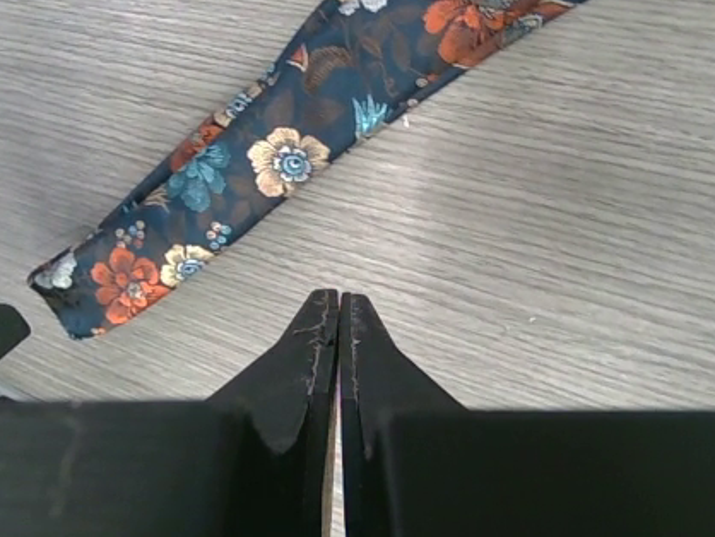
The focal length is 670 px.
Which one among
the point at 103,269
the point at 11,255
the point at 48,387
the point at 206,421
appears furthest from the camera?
the point at 48,387

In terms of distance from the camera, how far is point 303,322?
0.12 metres

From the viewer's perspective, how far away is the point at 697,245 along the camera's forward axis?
173mm

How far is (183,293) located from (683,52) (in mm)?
188

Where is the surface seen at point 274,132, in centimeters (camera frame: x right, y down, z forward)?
(-2.5, -4.1, 19.8)

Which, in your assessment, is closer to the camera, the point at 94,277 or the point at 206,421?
the point at 206,421

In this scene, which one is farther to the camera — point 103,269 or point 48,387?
point 48,387

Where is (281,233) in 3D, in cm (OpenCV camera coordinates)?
(-2.6, -1.2, 23.0)

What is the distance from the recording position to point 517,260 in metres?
0.20

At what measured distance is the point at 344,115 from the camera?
0.621 ft

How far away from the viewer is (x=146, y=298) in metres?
0.24

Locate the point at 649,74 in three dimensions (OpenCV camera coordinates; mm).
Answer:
(72, -48, 164)

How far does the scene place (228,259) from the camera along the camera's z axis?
0.24 metres

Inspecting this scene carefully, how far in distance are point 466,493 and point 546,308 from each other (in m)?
0.17

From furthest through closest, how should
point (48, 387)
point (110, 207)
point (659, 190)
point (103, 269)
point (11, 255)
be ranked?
point (48, 387), point (11, 255), point (110, 207), point (103, 269), point (659, 190)

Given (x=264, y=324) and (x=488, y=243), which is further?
(x=264, y=324)

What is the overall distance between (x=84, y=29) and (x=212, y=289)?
10.6 centimetres

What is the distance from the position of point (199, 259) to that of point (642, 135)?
0.14 metres

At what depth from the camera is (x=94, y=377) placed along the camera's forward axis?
30.2 cm

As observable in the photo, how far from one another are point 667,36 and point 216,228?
14.2cm

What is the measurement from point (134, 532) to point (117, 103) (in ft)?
0.77

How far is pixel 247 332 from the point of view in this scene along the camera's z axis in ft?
0.83

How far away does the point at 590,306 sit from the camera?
191mm
